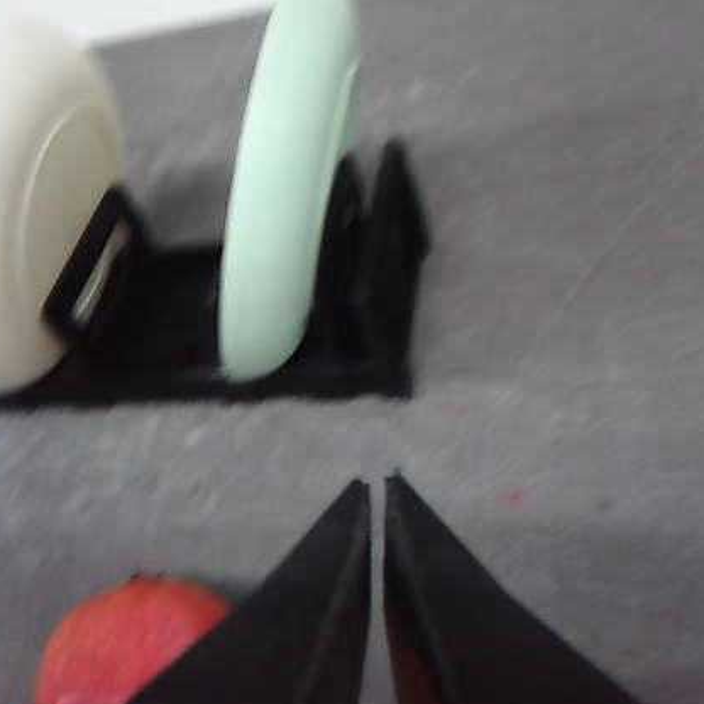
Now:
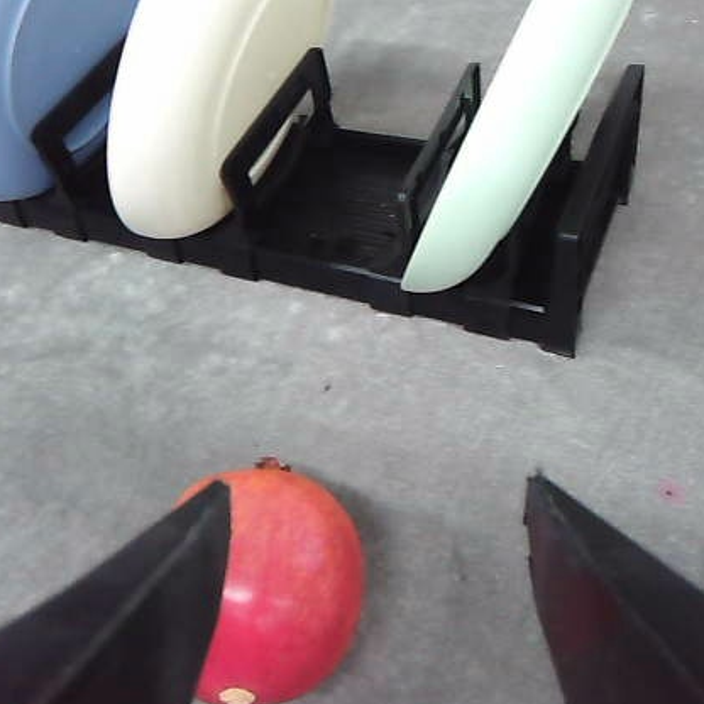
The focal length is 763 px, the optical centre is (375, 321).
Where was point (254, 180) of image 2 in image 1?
[85, 317]
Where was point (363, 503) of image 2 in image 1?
[246, 588]
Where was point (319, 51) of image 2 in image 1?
[115, 188]
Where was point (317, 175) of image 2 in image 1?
[151, 295]
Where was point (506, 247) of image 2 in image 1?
[318, 319]
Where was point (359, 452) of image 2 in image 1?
[236, 542]
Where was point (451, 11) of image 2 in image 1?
hidden
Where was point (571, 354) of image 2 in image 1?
[409, 397]
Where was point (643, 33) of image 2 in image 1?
[414, 105]
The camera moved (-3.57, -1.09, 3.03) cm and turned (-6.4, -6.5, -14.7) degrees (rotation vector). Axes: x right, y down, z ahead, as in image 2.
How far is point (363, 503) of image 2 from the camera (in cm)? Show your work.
Same point in image 1: (246, 588)
Lens distortion: small
With the camera's turn undone = (246, 588) rotated by (6.4, 6.5, 14.7) degrees = (286, 464)
Disparity in x = 286 - 363 = -77 px
Pixels from centre = 286 - 375 = -89 px
Depth = (focal length * move right - pixels from centre * move ahead) / disparity = (763 * (-3.57) - (-89) * 3.03) / (-77) = (-2723.91 - (-269.67)) / (-77) = -2454.24 / (-77) = 31.9 cm
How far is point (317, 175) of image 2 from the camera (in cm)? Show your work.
Same point in image 1: (151, 295)
Lens distortion: small
With the camera's turn undone = (151, 295) rotated by (6.4, 6.5, 14.7) degrees = (264, 167)
Disparity in x = 264 - 317 = -53 px
Pixels from centre = 264 - 375 = -111 px
Depth = (focal length * move right - pixels from centre * move ahead) / disparity = (763 * (-3.57) - (-111) * 3.03) / (-53) = (-2723.91 - (-336.33)) / (-53) = -2387.58 / (-53) = 45.0 cm
